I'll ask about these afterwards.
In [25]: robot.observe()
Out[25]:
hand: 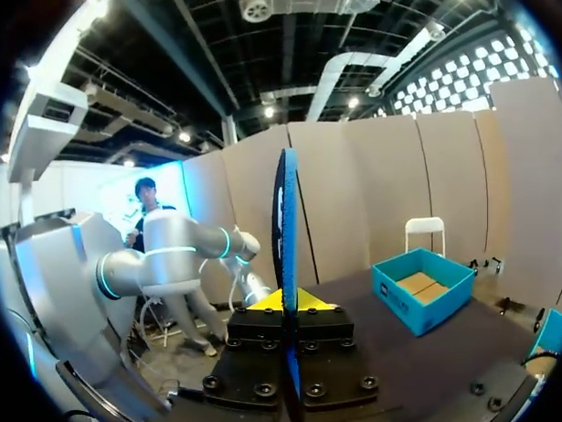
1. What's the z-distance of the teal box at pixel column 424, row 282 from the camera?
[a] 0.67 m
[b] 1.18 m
a
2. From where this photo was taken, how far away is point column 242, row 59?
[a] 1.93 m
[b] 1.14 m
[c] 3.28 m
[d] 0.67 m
c
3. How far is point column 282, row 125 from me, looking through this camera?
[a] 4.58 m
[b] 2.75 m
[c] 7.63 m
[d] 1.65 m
d
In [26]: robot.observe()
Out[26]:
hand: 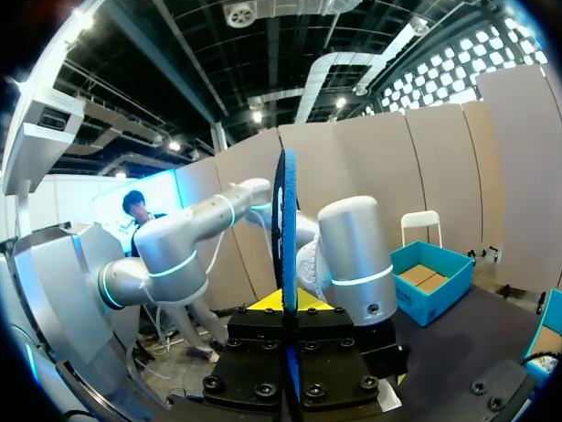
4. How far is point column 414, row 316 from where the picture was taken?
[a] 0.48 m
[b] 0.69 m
a
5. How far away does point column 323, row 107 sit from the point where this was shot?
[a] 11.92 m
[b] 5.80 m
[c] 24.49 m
b
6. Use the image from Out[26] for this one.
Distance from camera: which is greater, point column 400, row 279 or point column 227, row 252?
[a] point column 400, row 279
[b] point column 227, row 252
b
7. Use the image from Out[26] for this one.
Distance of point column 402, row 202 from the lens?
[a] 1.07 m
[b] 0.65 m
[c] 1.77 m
c
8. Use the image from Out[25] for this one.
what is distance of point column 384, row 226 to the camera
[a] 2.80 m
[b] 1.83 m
b
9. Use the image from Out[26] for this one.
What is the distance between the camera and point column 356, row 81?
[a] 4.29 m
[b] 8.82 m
a
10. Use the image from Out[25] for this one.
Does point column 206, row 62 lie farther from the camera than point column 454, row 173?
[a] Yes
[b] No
a
